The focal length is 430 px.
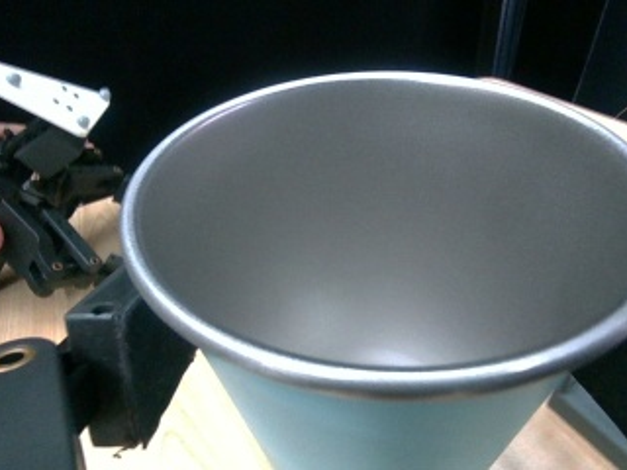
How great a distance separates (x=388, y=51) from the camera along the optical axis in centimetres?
109.1

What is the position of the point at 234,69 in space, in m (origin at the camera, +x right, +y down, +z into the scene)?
(-0.153, -0.321, 0.828)

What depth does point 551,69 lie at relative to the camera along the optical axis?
1263 millimetres

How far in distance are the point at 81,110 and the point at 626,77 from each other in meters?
1.435

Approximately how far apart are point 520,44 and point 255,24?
0.935 meters

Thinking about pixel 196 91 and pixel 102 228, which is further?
pixel 196 91

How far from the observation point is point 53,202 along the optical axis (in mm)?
276

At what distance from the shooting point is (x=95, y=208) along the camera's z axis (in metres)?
0.384

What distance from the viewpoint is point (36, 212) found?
0.253m

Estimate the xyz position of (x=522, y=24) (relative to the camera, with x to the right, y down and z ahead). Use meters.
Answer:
(0.629, -0.635, 1.255)

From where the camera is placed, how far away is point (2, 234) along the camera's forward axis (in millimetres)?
245

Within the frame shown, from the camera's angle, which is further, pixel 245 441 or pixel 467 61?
pixel 467 61

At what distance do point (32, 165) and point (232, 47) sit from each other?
2.092 feet

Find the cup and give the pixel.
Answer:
(392,255)

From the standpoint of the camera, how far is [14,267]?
24.9 centimetres

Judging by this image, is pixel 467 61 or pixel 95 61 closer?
pixel 95 61

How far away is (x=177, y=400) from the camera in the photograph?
0.227m

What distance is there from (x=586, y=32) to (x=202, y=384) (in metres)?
1.367
